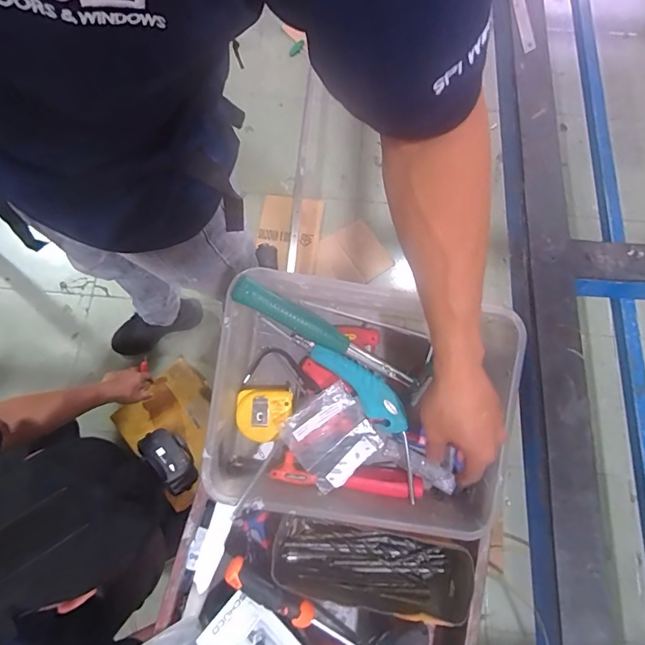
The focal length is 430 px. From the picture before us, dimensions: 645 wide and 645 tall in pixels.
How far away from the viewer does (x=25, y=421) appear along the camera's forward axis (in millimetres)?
839

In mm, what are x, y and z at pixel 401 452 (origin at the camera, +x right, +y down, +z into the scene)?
(101, 165, 543)

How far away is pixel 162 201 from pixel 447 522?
18.71 inches

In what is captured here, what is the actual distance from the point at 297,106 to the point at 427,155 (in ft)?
4.453

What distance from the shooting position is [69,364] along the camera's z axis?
1.274 metres

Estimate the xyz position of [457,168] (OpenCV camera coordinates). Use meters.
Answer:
(0.102, -0.116, 0.321)

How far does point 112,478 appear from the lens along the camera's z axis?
0.507 m

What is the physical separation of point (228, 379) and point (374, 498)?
0.764ft

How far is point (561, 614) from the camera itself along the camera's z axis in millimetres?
400

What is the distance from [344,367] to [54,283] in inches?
47.35

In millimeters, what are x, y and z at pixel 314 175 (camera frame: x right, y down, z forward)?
(-28, -493, 1430)

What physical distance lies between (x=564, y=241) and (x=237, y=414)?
44.3cm

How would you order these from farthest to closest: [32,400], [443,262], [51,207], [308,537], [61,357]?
[61,357], [32,400], [308,537], [51,207], [443,262]

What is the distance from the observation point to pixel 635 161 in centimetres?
153.6

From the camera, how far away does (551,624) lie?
0.410 meters

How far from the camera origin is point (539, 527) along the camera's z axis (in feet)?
1.431

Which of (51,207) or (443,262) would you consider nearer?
(443,262)

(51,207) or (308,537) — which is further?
(308,537)

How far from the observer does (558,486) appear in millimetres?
428

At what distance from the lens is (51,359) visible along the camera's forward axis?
1.281 metres

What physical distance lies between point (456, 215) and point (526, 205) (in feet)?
0.742

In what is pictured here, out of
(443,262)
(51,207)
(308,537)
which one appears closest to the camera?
(443,262)
